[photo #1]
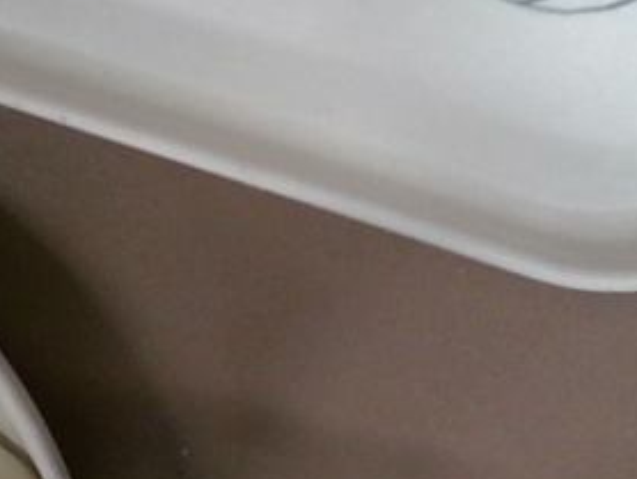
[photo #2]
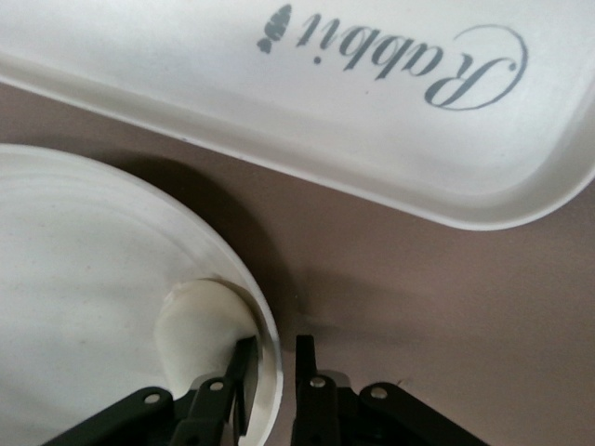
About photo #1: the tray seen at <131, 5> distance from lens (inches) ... 6
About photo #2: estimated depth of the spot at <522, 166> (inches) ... 5
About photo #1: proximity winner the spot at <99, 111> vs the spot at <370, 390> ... spot at <99, 111>
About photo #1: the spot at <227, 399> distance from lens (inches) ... 6
